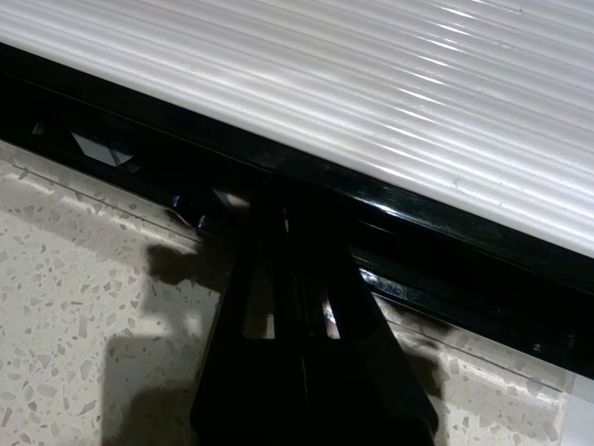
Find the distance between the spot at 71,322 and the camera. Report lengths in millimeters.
about 154 millimeters
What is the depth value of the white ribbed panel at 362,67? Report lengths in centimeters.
about 10.8 centimeters
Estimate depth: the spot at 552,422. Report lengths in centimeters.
about 15.7 centimeters
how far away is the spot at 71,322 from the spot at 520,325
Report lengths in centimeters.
about 14.0 centimeters
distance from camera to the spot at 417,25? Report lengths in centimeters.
about 11.2 centimeters
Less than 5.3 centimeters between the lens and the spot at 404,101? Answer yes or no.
no
